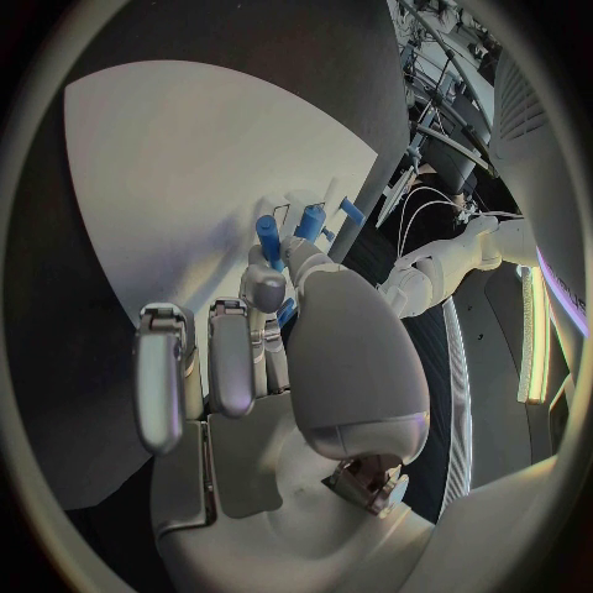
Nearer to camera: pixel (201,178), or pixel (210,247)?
Pixel (201,178) is nearer the lens.
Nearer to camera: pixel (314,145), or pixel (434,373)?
Pixel (314,145) is nearer the lens.
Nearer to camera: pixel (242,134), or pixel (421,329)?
Pixel (242,134) is nearer the lens.
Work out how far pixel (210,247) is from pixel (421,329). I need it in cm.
About 206.4 cm.
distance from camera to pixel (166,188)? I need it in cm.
Roughly 6.1 cm from the viewpoint.
